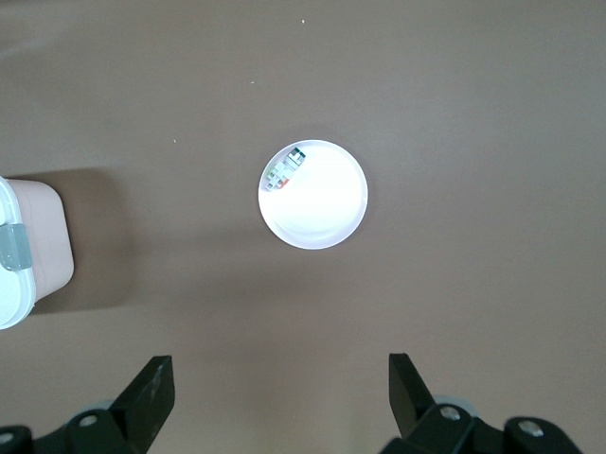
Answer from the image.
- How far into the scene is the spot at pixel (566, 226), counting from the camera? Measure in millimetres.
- Roughly 625 millimetres
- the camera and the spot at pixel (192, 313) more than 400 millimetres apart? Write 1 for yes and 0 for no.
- 1
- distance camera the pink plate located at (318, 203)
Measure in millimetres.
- Roughly 631 millimetres
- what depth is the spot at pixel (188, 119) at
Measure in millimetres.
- Roughly 629 millimetres
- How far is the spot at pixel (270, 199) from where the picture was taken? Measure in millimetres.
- Roughly 629 millimetres
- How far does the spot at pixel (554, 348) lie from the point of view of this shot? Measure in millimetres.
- Roughly 655 millimetres
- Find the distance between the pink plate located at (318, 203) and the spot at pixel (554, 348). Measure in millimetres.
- Roughly 500 millimetres
